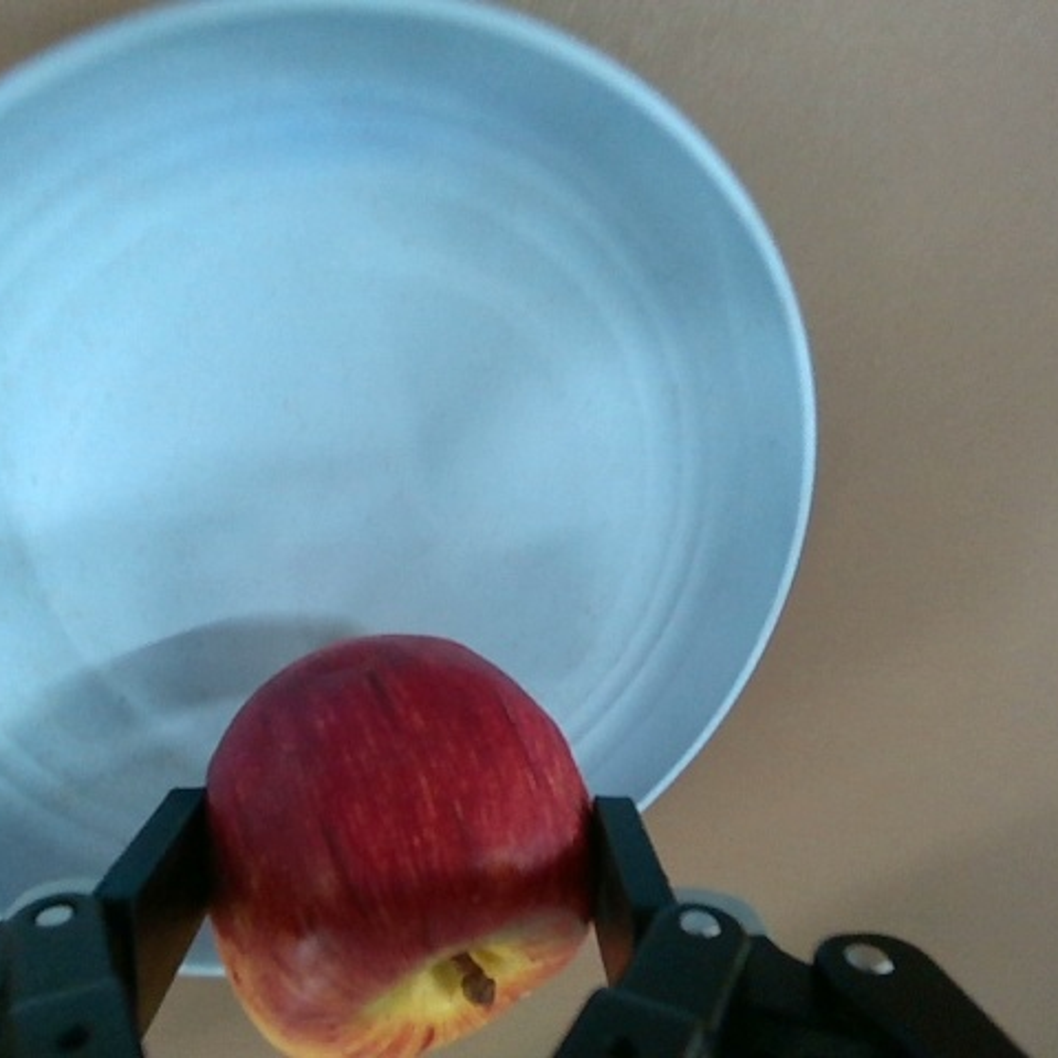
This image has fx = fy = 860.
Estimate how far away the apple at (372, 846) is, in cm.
14.3
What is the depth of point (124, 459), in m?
0.159
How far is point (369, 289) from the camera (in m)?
0.159
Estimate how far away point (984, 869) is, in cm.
34.2
